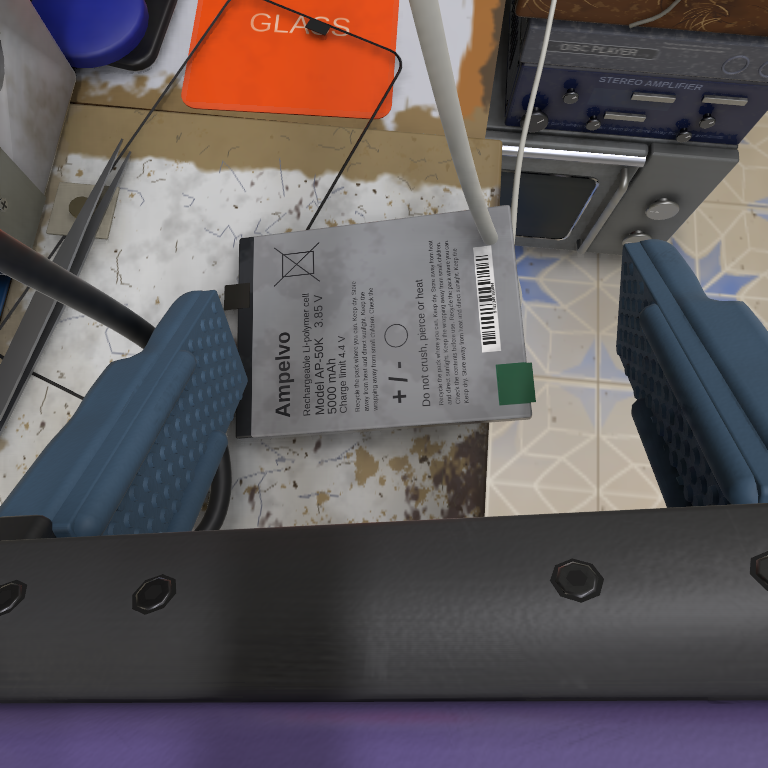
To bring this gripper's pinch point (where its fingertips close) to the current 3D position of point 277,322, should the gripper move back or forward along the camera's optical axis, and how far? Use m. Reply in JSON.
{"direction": "forward", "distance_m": 0.034}

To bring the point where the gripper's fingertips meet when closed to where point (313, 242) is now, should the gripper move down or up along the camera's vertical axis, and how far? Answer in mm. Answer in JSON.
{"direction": "up", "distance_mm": 27}

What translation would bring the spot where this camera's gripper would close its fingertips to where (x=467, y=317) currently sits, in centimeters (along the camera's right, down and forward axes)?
(1.6, -0.3, 2.4)

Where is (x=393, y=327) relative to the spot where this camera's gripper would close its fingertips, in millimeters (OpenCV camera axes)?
(-5, 0, 27)

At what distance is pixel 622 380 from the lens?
100.3cm

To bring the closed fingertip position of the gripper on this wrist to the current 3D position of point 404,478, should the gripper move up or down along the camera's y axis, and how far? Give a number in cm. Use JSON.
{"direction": "down", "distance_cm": 4.3}

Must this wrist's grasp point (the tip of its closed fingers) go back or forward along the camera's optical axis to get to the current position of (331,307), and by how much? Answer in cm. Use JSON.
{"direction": "forward", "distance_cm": 3.2}

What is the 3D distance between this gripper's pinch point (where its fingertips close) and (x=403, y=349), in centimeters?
2.6

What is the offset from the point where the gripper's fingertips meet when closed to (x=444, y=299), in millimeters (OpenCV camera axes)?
(9, -8, 27)

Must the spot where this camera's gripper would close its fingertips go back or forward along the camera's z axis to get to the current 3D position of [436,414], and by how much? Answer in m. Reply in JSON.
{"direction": "forward", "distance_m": 0.019}

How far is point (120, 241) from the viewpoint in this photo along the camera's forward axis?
201mm

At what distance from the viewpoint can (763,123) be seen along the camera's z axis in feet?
3.731

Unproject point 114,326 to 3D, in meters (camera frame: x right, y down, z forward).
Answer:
(-0.057, -0.012, 0.133)

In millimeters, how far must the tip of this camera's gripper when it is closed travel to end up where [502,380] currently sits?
34

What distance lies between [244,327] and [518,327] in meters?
0.081

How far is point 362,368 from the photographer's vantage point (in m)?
0.178

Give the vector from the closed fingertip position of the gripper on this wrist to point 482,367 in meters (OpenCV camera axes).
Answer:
(0.019, 0.011, 0.020)

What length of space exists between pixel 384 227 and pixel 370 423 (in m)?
0.060

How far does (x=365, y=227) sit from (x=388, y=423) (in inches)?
2.40

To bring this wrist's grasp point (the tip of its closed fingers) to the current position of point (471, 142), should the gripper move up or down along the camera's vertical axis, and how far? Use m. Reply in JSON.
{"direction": "up", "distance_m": 0.066}
